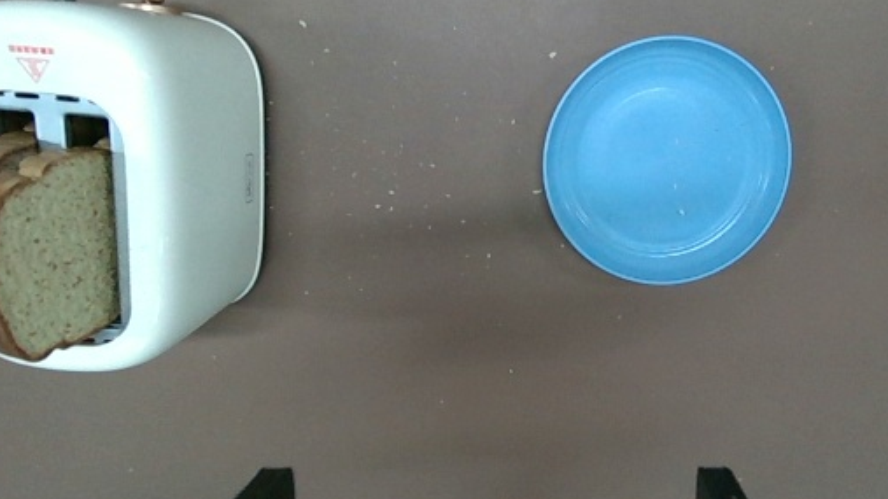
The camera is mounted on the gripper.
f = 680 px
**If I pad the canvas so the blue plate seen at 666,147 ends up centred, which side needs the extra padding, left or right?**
right

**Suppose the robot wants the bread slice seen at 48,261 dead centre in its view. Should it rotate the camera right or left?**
left

